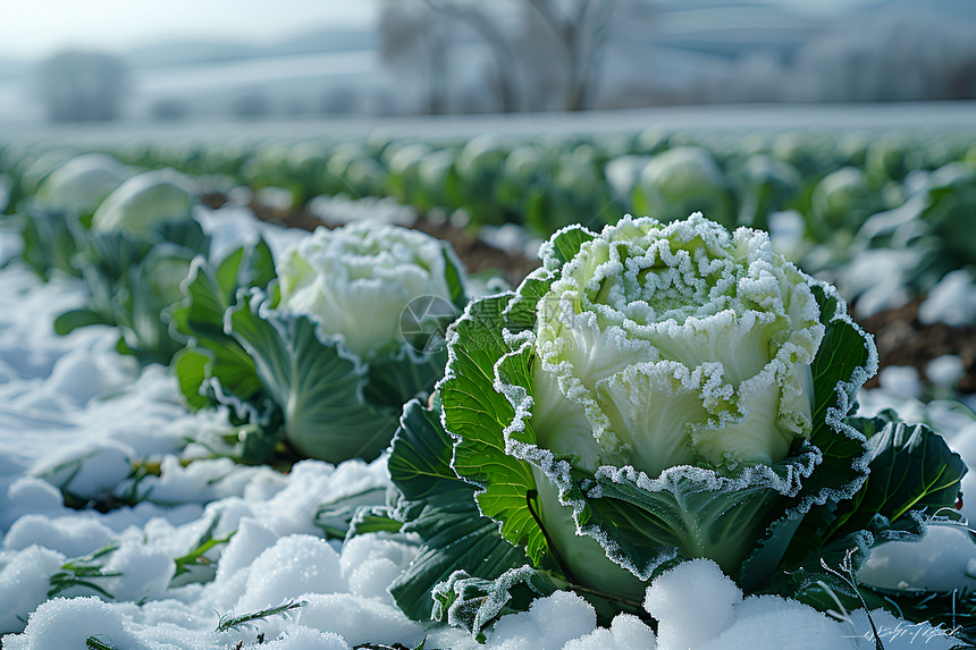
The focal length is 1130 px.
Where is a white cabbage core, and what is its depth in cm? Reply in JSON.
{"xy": [675, 351], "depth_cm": 67.1}
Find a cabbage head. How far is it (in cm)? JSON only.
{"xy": [681, 413], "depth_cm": 67.6}
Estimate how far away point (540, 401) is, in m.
0.71
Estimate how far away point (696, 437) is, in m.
0.68
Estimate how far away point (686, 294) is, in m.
0.70
